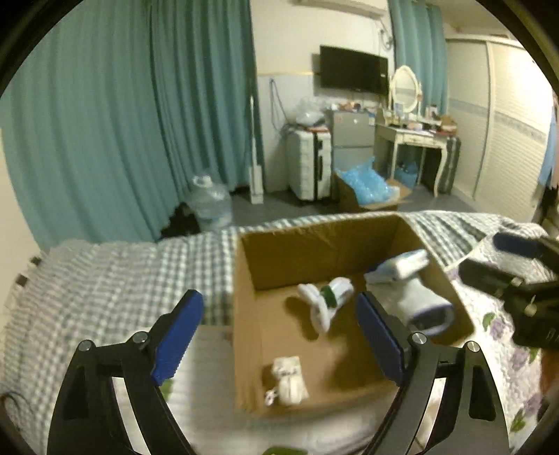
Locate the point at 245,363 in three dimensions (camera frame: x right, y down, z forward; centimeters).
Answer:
(-2.5, 10.0, 14.6)

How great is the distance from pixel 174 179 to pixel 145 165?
21.09 inches

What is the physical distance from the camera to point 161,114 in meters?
1.47

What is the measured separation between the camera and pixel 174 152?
67.87 inches

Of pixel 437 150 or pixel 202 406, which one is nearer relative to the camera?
pixel 202 406

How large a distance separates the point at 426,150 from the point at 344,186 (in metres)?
1.39

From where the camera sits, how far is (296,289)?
302mm

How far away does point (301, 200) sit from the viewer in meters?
1.94

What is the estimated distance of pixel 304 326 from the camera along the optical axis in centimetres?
25.9

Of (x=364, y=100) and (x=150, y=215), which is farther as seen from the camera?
(x=364, y=100)

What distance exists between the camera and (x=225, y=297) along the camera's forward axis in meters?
0.30

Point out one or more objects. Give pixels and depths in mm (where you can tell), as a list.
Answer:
- dressing table (416, 140): 1527 mm
- wall television (353, 72): 1461 mm
- cardboard box (245, 315)
- water jug (210, 201)
- green band (329, 301)
- white suitcase (309, 163): 1596 mm

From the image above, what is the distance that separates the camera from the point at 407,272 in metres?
0.19

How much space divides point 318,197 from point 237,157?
0.86 metres

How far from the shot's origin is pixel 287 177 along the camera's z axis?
2060 millimetres

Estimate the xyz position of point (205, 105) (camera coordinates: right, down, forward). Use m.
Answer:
(-0.636, -1.155, 1.607)

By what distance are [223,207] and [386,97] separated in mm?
1876

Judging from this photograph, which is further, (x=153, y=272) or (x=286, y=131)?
(x=286, y=131)
